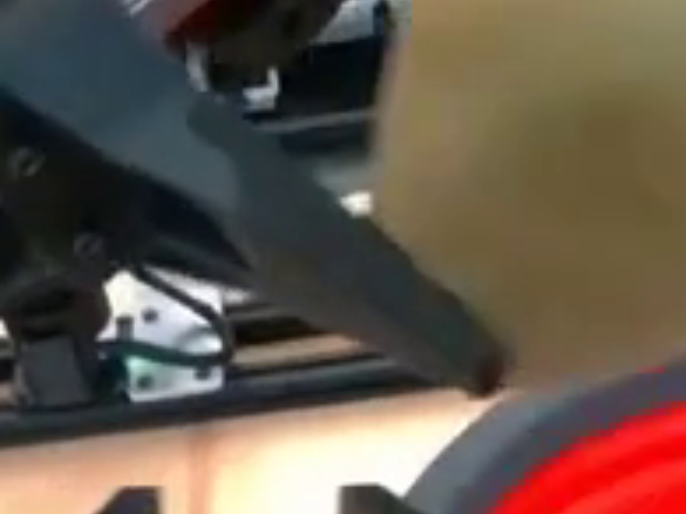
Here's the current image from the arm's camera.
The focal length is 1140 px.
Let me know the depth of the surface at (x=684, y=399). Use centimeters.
26.4cm
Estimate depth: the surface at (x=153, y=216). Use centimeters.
17.1cm
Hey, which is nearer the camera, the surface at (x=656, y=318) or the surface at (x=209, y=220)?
the surface at (x=656, y=318)
